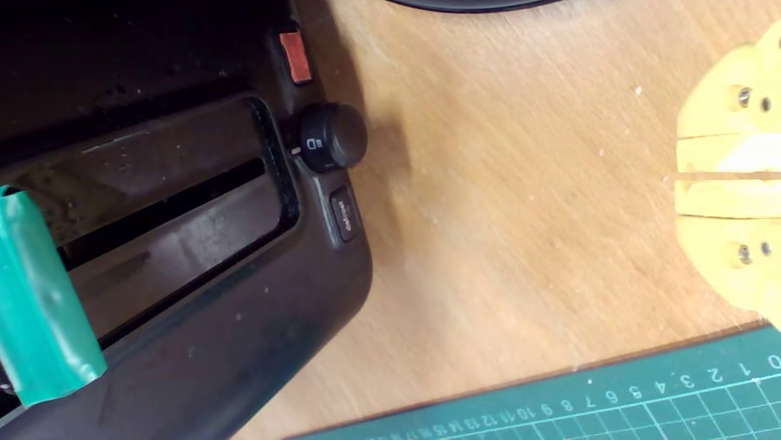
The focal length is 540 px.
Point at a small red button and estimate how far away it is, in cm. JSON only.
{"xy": [291, 40], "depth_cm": 28.7}
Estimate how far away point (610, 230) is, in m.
0.287
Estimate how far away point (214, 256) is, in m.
0.239
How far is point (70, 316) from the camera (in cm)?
15.8
